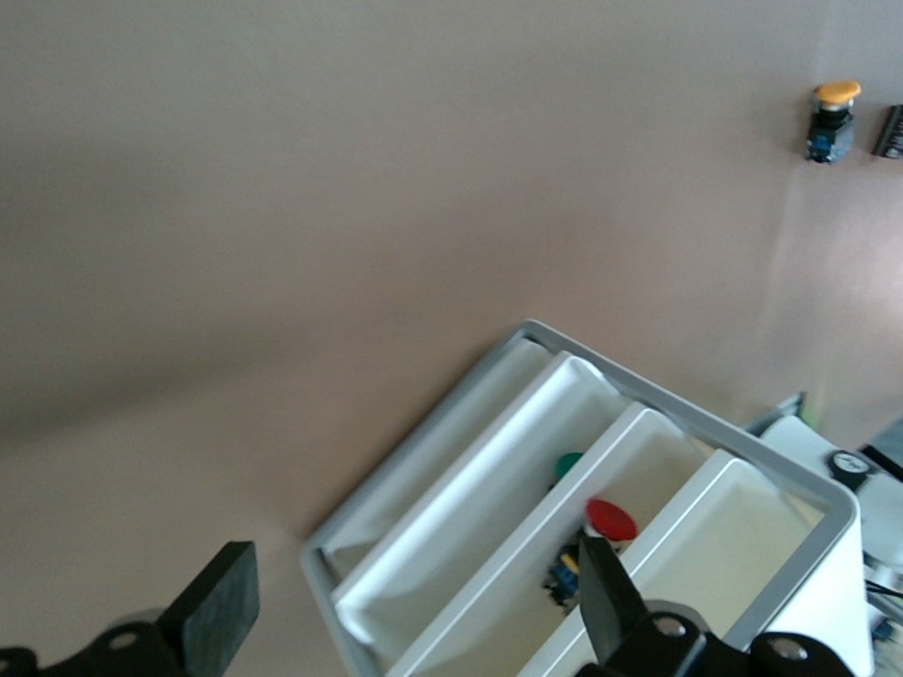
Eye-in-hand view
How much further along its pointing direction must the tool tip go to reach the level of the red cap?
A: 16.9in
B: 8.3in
B: 8.3in

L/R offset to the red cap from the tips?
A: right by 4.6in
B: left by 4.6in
A: right by 4.6in

